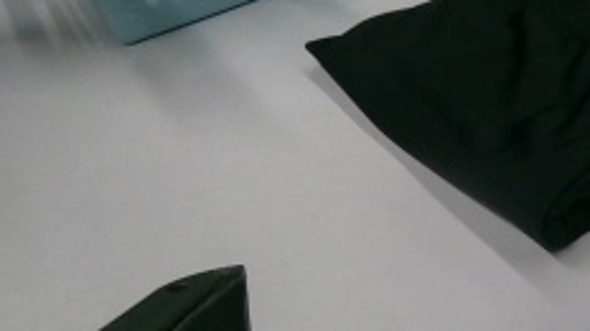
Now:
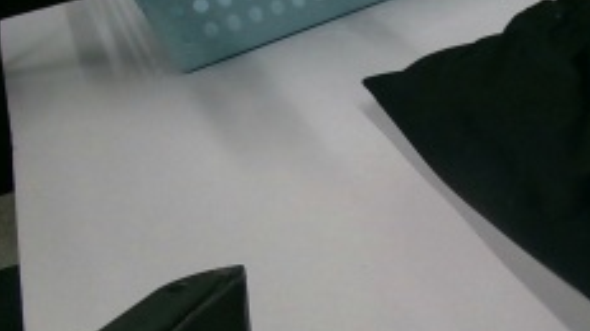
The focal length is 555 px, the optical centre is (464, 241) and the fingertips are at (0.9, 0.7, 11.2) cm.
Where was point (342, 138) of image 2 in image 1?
[285, 100]
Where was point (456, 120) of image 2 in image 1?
[395, 77]
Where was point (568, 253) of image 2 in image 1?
[497, 184]
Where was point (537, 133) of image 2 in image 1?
[473, 85]
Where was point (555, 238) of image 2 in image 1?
[485, 172]
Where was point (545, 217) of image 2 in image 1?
[476, 155]
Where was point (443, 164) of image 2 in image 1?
[384, 118]
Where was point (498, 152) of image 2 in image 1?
[434, 102]
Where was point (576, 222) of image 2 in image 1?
[504, 156]
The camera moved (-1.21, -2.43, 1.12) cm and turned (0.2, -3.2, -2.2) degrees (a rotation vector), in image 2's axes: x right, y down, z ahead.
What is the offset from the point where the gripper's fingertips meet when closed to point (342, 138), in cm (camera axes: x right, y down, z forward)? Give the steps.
Same point in image 1: (285, 100)
Lens distortion: small
Corrected for the turn = (285, 100) rotated by (-0.2, 3.2, 2.2) degrees = (324, 98)
Shift in y = 98 - 138 = -40 px
Pixels from centre = 98 - 241 = -143 px
Depth = (focal length × move down - pixels from centre × move ahead) / shift = (555 × (-2.43) - (-143) × 1.12) / (-40) = (-1348.65 - (-160.16)) / (-40) = -1188.49 / (-40) = 29.7 cm
Right of the camera = (x - centre x) × depth / focal length = (342 - 464) × 29.7 / 555 = -6.5 cm
Down from the camera = (y - centre y) × depth / focal length = (138 - 241) × 29.7 / 555 = -5.5 cm
Offset = (right, down, depth) - fingertips = (-6.5, -5.5, 29.7) - (0.9, 0.7, 11.2) = (-7.4, -6.2, 18.5) cm
Is that point where the fingertips would close? no
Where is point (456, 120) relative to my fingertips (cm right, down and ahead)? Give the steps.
Same point in image 1: (395, 77)
Lens distortion: small
Corrected for the turn = (395, 77) rotated by (-0.2, 3.2, 2.2) degrees = (433, 78)
Shift in y = 78 - 120 = -42 px
Pixels from centre = 78 - 241 = -163 px
Depth = (focal length × move down - pixels from centre × move ahead) / shift = (555 × (-2.43) - (-163) × 1.12) / (-42) = (-1348.65 - (-182.56)) / (-42) = -1166.09 / (-42) = 27.8 cm
Right of the camera = (x - centre x) × depth / focal length = (456 - 464) × 27.8 / 555 = -0.4 cm
Down from the camera = (y - centre y) × depth / focal length = (120 - 241) × 27.8 / 555 = -6.1 cm
Offset = (right, down, depth) - fingertips = (-0.4, -6.1, 27.8) - (0.9, 0.7, 11.2) = (-1.3, -6.8, 16.6) cm
Is that point where the fingertips would close? no
